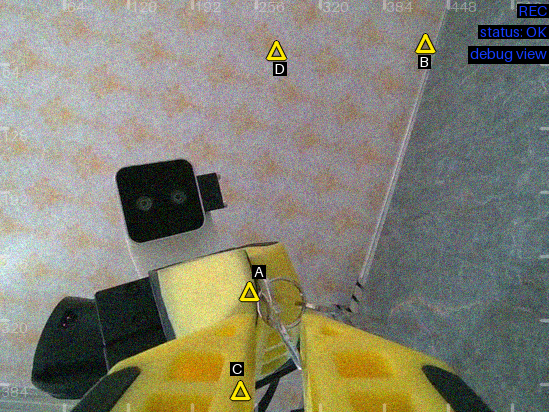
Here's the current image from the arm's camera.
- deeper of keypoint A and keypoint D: Keypoint D.
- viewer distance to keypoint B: 25 in.
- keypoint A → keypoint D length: 23 in.
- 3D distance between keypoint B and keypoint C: 29 in.
